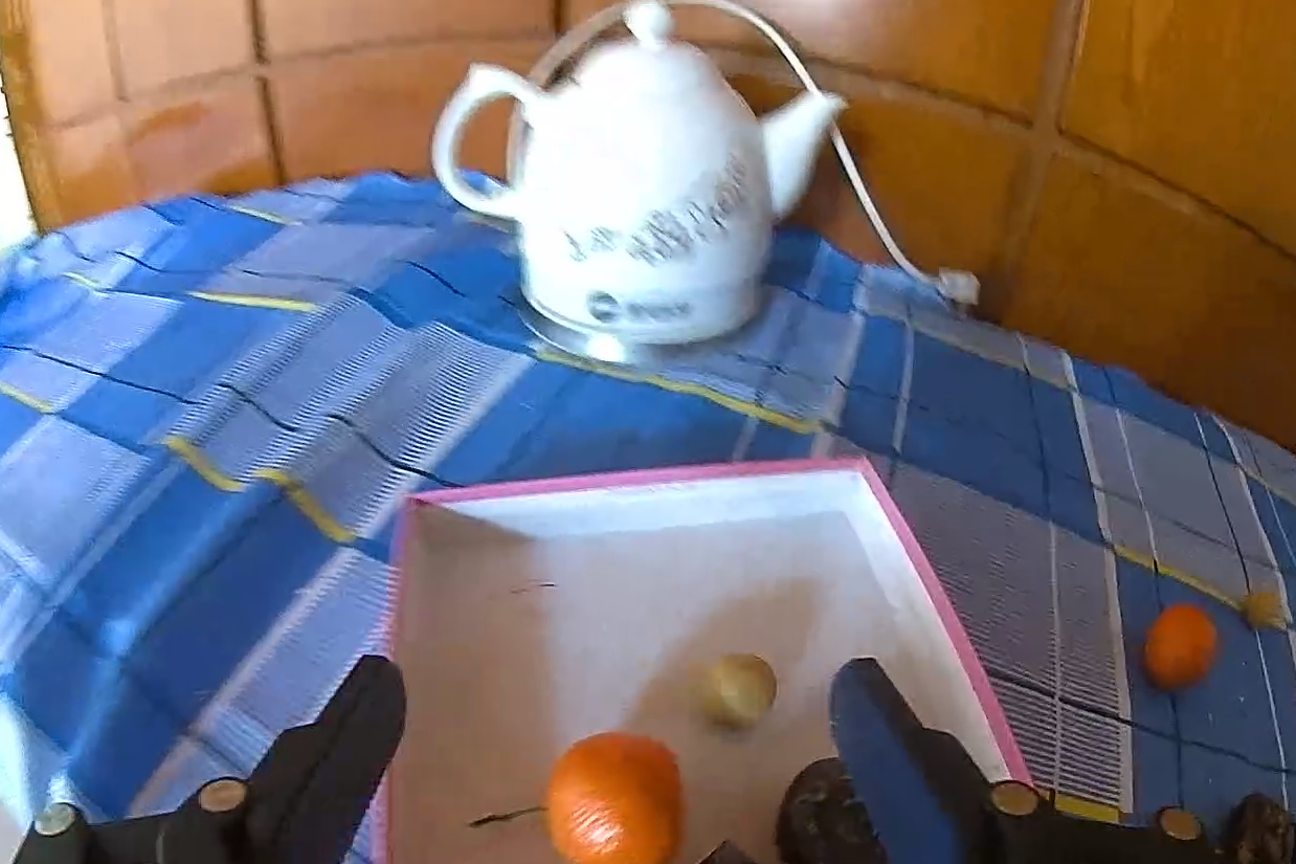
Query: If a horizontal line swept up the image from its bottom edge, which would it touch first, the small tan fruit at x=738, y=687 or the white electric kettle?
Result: The small tan fruit.
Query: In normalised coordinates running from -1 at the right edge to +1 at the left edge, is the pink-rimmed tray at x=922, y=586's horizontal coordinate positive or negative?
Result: Negative.
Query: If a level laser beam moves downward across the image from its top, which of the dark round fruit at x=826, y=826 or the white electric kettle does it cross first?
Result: The white electric kettle.
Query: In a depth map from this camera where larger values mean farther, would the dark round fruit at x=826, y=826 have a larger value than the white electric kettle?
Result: No.
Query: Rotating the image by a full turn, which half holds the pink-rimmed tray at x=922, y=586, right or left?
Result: Right.
